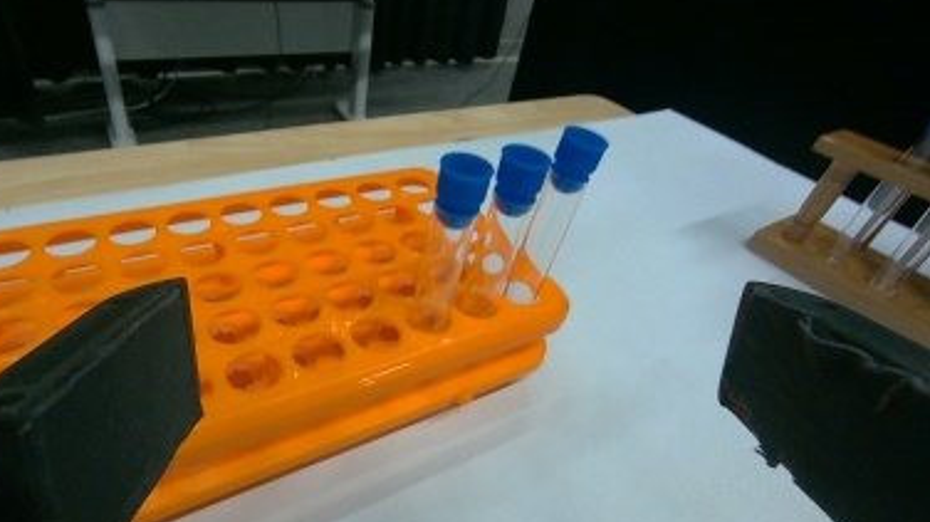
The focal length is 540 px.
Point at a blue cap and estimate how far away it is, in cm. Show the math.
Pixel: (463, 176)
Opposite edges: (449, 226), (470, 155)
Apparent span = √((470 − 449)² + (226 − 155)²) = 74 px
True span ≈ 2.2 cm
Distance = focal length × true span ÷ apparent span = 540 × 2.2 ÷ 74 = 16.1 cm
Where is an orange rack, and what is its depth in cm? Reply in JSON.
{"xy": [293, 258], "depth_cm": 22.1}
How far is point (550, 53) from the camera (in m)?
1.429
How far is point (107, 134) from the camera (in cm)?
161.2
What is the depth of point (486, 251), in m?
0.192
